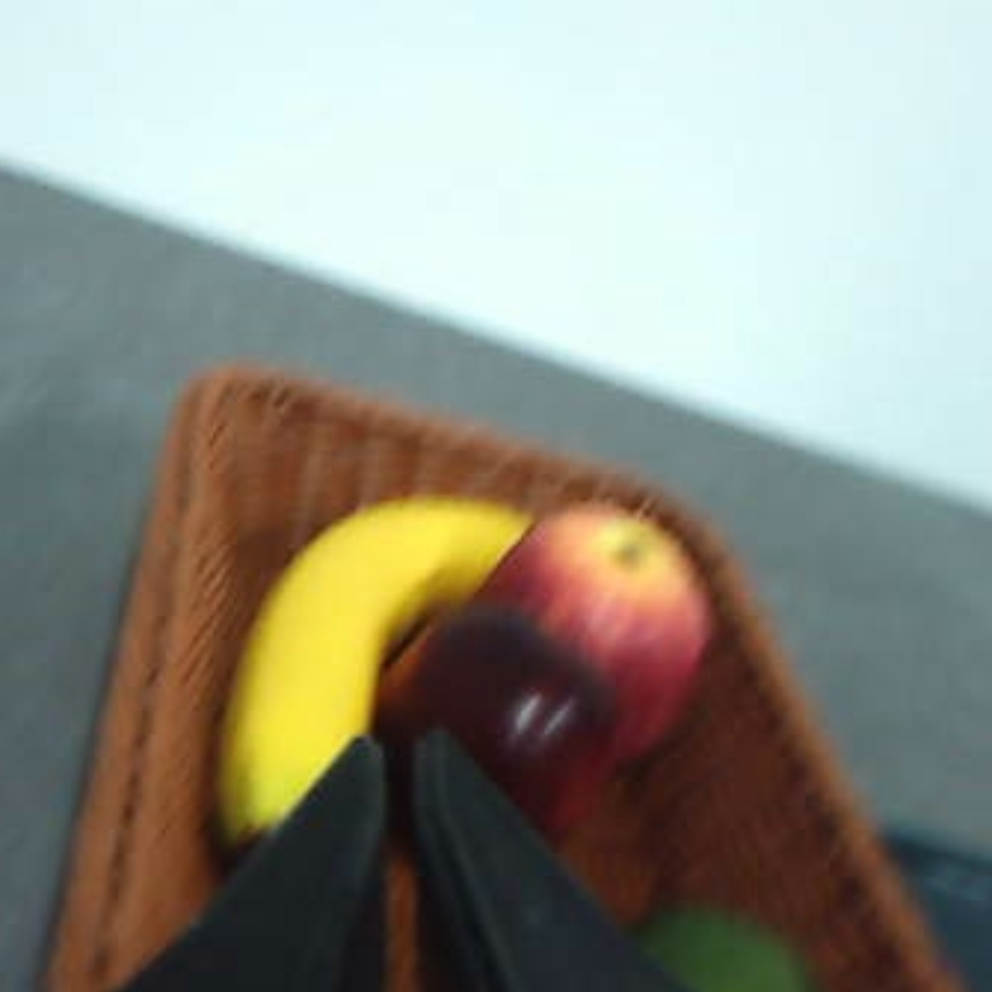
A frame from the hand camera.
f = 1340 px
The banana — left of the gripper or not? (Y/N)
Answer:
Y
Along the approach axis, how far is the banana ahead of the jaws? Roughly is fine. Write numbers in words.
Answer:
twenty-two centimetres
